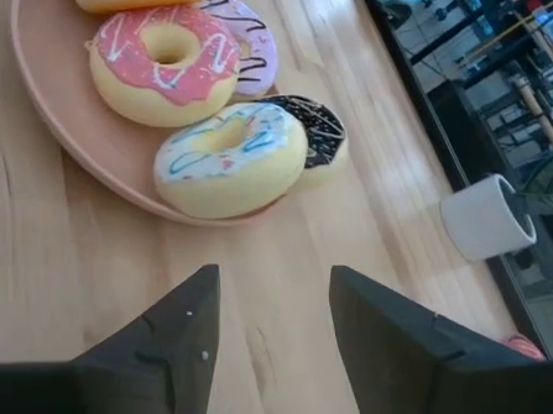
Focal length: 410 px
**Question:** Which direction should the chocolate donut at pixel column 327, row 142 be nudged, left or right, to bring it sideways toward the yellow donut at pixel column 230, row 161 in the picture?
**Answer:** left

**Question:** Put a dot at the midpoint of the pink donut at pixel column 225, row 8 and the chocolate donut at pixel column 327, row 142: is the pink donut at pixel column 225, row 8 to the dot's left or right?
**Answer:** left

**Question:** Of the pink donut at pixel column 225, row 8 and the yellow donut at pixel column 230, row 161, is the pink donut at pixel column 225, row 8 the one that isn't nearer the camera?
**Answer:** yes

